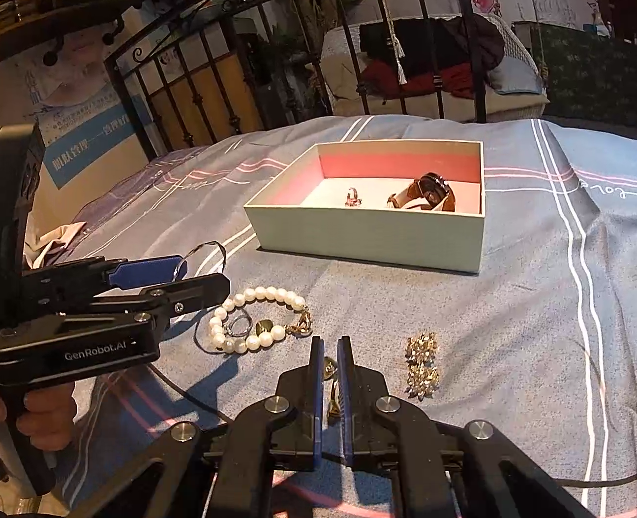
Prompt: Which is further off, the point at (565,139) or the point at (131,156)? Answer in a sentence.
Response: Of the point at (565,139) and the point at (131,156), the camera is farther from the point at (131,156).

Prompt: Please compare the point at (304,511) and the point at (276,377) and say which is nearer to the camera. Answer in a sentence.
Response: Of the point at (304,511) and the point at (276,377), the camera is closer to the point at (304,511).

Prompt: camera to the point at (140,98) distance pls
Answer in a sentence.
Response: Measured from the camera, the point at (140,98) is 99.7 cm away.

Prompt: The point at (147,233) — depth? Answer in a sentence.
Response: Along the camera's viewing axis, the point at (147,233) is 40.7 cm out.

